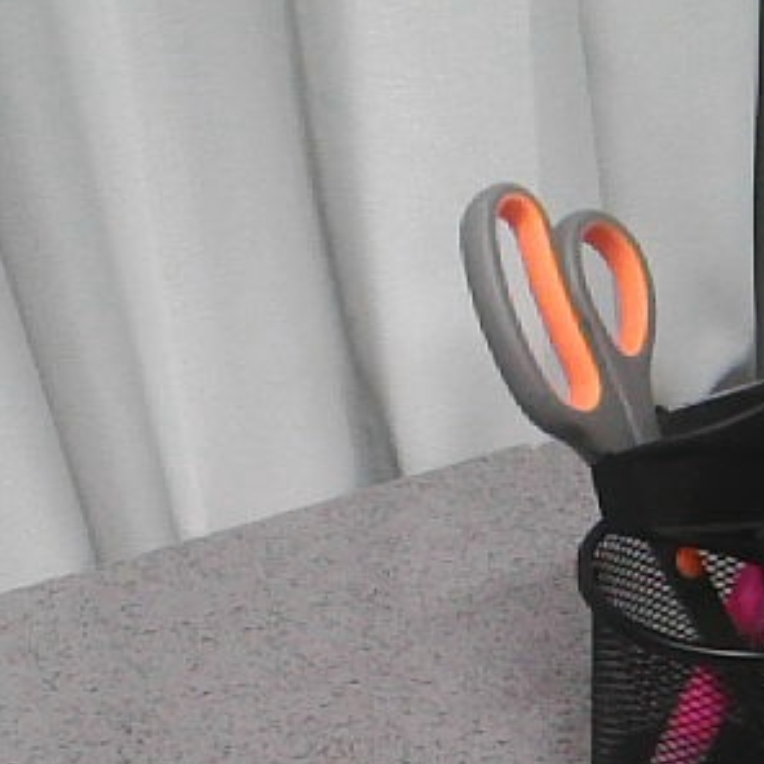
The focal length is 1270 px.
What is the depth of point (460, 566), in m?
0.548
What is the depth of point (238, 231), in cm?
52.5
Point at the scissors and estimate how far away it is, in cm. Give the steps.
Position in the image: (602, 411)
Edge pixels: (530, 195), (616, 452)
Size in pixels = √((616 − 530)² + (452 − 195)²) = 271 px
Real size ≈ 7.5 cm
Distance from the camera = focal length × real size ÷ size in pixels = 1270 × 7.5 ÷ 271 = 35.1 cm
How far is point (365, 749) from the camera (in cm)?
45.4
